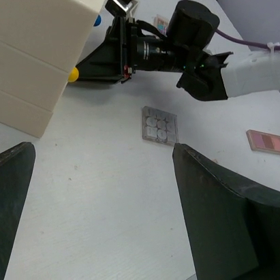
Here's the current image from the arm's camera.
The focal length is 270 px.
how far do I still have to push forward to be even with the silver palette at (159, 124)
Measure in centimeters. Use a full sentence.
Depth-wise, along the approach, the silver palette at (159, 124) lies in front of the fingers by 22.1 cm.
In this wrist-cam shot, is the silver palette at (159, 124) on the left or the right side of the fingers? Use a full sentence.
The side of the gripper that the silver palette at (159, 124) is on is the right.
